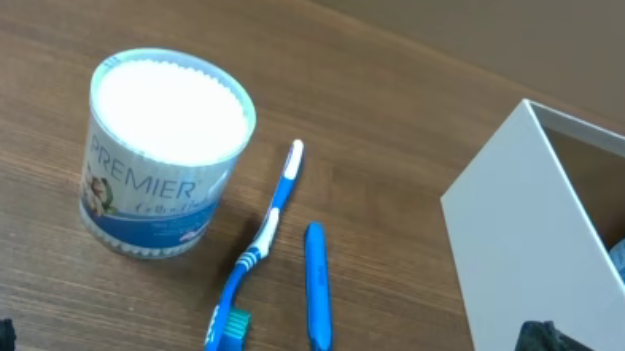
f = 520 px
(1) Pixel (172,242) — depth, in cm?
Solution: About 26.4 cm.
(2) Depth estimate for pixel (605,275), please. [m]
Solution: I'd estimate 0.246 m.
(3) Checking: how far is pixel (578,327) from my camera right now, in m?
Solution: It's about 0.252 m away.
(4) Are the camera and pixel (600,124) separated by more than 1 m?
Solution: no
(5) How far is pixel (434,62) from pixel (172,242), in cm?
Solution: 42.8 cm
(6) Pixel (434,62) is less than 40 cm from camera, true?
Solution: no
